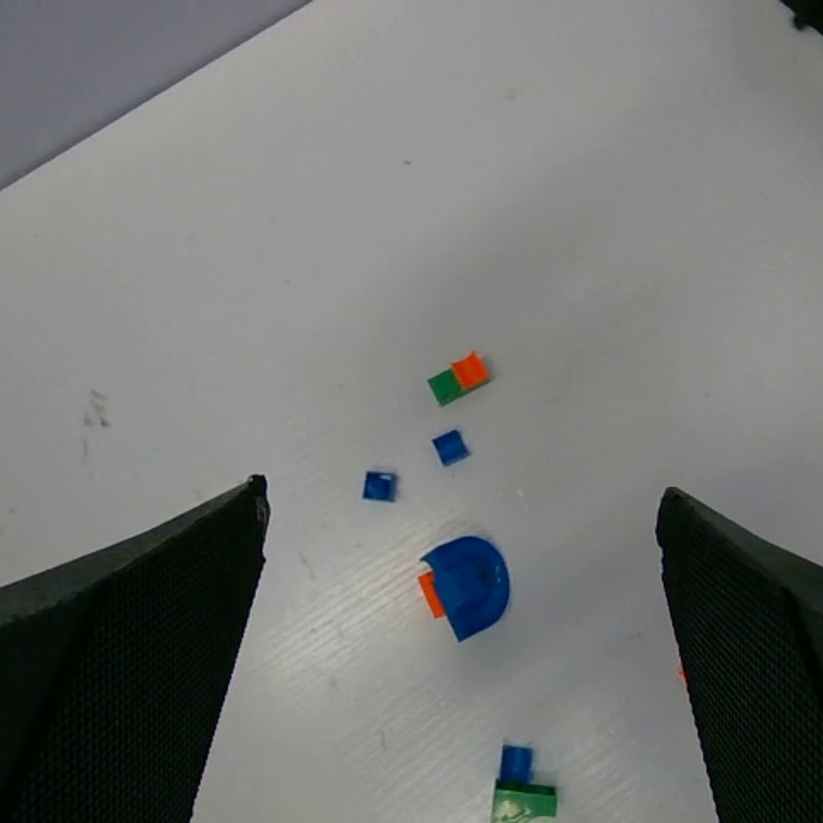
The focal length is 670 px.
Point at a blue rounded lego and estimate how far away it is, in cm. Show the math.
Pixel: (468, 585)
Edges: (453, 541), (492, 625)
Apparent size = √((492 − 453)² + (625 − 541)²) = 93 px
Actual size ≈ 4.9 cm
Distance from the camera = focal length × actual size / apparent size = 670 × 4.9 / 93 = 35.3 cm
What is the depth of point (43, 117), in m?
0.413
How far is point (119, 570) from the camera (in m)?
0.093
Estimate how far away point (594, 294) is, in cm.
40.3
